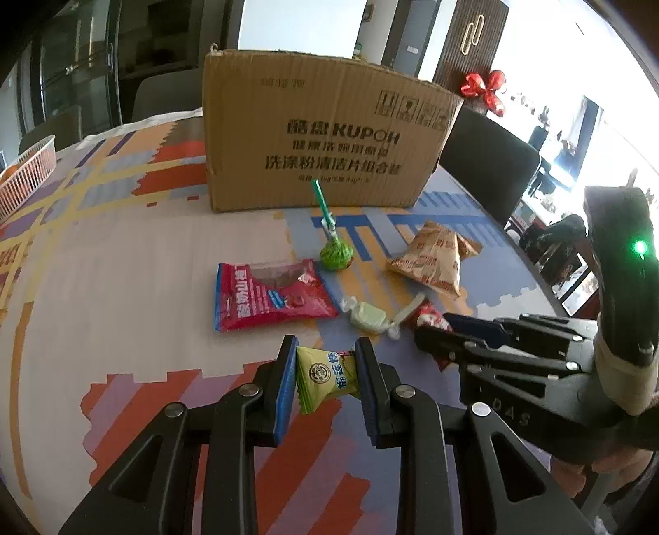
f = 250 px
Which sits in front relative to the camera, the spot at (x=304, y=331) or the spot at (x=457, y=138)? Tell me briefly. Looks like the spot at (x=304, y=331).
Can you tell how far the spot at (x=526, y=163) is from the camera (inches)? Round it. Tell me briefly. Estimated at 19 inches.
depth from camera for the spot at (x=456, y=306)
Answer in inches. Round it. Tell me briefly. Approximately 8 inches.
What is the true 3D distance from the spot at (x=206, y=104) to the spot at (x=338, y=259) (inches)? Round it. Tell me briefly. Straight line: 6 inches.
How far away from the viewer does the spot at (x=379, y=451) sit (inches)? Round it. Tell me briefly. Roughly 5 inches.
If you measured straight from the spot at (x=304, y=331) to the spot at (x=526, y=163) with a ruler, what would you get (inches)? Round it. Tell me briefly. My estimate is 29 inches.
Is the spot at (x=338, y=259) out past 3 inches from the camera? Yes
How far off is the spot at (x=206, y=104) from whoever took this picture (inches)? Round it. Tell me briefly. Somewhere near 5 inches.
